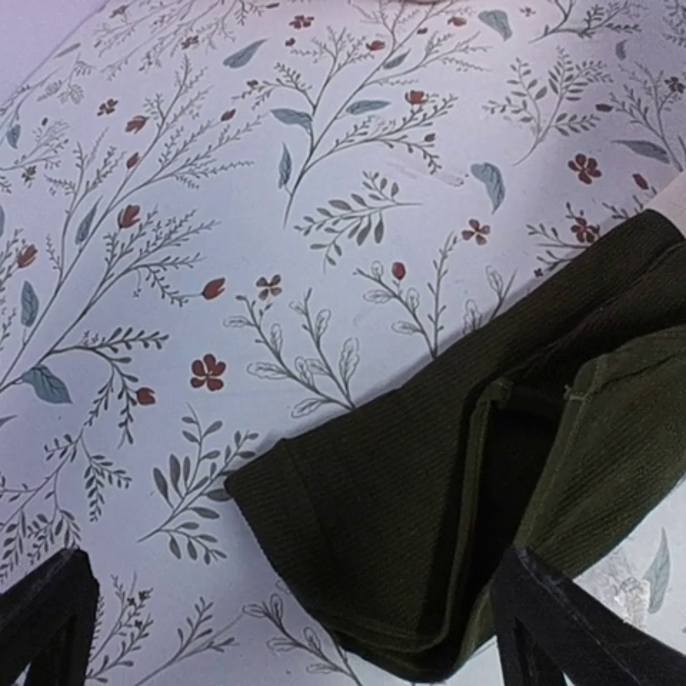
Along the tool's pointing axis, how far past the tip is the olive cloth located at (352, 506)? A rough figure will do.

61 mm

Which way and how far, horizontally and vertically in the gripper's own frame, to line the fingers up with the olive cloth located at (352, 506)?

20 mm right; 38 mm down

